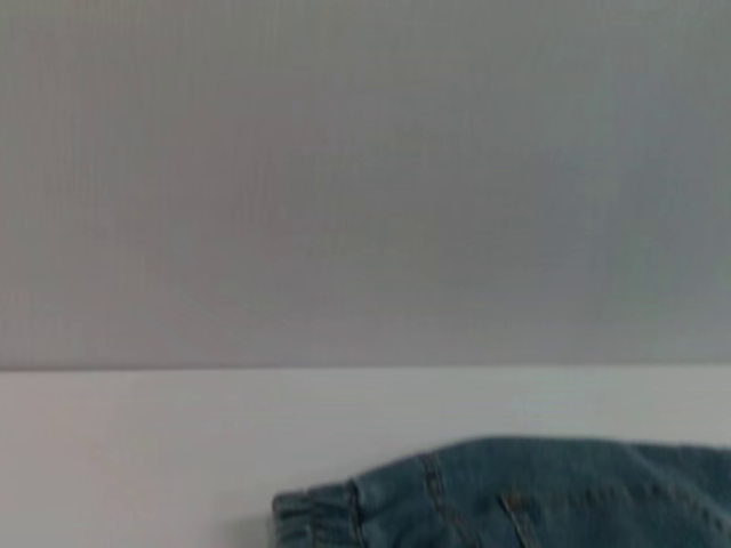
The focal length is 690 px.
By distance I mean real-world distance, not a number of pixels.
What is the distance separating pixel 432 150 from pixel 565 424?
0.653 ft

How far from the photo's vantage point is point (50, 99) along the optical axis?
1.133ft

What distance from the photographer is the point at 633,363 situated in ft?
1.721

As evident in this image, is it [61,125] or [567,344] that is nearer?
[61,125]

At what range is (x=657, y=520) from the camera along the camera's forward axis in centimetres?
38.3

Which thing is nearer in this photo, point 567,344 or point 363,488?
point 363,488

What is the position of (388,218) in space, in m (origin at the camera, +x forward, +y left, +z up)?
(0.414, -0.019, 0.035)

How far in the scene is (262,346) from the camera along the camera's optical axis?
447 millimetres

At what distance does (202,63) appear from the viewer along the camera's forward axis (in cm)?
34.8

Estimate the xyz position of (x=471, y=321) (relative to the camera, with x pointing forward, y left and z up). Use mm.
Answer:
(470, -77, -30)

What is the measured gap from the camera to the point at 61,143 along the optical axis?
0.357m

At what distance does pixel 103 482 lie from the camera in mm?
356

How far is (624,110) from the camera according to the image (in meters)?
0.405

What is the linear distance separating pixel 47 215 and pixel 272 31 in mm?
155

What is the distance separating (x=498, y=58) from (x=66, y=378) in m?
0.309

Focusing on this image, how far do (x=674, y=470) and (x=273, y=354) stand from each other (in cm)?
25.5

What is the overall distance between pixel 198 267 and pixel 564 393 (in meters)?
0.262

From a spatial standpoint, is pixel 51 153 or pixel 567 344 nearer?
pixel 51 153

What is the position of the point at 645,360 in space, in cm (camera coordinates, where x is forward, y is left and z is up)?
(52.5, -21.5, -6.2)

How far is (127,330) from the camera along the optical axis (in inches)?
16.63

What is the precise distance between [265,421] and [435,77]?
21.8 centimetres
